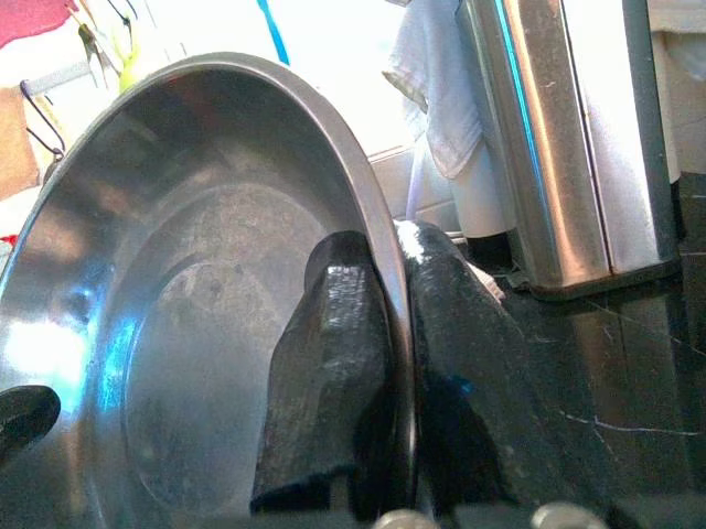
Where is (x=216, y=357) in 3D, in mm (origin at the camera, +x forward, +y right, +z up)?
(140, -43, -33)

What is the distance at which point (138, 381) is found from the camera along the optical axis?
0.161 metres

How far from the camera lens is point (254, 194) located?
0.472ft

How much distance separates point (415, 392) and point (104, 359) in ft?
0.508

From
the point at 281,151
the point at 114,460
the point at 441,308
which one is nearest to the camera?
the point at 441,308

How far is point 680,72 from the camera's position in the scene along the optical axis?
263 mm

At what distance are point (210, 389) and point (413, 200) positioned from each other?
15.14 inches

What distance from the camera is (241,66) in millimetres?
106

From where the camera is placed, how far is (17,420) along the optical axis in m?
0.127

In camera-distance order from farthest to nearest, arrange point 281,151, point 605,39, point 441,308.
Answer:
point 605,39
point 281,151
point 441,308

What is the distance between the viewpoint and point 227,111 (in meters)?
0.129

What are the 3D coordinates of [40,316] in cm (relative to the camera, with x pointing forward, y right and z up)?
(17.1, -12.3, -2.5)

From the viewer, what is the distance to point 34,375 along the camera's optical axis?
16.6cm

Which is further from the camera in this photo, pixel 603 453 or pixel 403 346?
pixel 603 453

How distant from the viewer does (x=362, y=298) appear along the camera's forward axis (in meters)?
0.065

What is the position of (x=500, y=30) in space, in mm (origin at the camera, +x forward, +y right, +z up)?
(278, 96, 144)

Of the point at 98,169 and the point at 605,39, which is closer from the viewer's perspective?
the point at 98,169

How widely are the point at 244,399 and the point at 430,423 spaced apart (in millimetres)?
85

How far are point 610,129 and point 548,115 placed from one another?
39mm

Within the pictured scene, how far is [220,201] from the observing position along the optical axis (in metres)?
0.154

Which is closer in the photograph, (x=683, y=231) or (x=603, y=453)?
(x=603, y=453)

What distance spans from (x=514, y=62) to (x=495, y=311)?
0.267 metres

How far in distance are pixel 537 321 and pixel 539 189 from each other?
9.2cm
